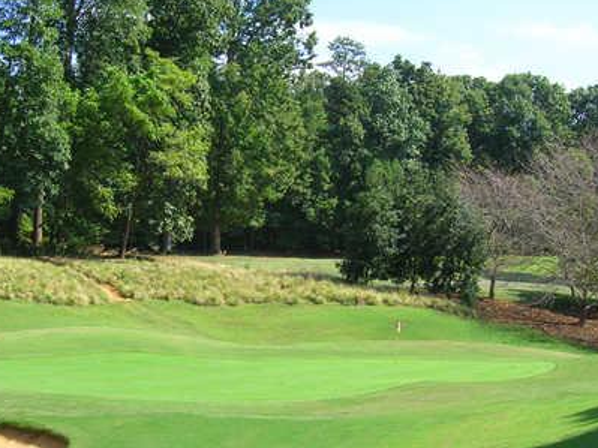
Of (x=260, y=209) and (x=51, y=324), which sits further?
(x=260, y=209)

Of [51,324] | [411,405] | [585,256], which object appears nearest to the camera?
[411,405]

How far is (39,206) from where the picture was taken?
46.4m

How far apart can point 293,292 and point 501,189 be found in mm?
16356

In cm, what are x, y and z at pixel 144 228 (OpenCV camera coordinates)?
(-912, 26, 5247)

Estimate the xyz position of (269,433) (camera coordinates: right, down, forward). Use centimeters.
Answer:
(-50, 353, 1493)

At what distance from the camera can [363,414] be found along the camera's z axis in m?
16.9

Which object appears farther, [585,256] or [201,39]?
[201,39]

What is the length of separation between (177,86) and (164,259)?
961cm

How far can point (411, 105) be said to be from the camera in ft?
265

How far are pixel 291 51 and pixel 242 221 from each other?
50.4 feet

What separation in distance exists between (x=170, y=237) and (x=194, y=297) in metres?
17.1

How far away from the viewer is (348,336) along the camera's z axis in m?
38.4

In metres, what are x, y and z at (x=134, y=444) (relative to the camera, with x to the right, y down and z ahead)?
(-2.63, 3.51, 14.04)

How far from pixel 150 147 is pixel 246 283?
9843 mm

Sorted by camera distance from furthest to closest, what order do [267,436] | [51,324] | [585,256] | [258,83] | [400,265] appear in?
1. [258,83]
2. [400,265]
3. [585,256]
4. [51,324]
5. [267,436]

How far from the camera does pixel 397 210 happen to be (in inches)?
1917

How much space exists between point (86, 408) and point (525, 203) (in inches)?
1430

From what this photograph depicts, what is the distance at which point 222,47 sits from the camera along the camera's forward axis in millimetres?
62932

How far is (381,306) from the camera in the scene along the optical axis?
4299 cm

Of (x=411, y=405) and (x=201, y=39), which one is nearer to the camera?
(x=411, y=405)

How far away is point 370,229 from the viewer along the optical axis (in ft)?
158

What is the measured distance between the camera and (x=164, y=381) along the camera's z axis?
20.2 m
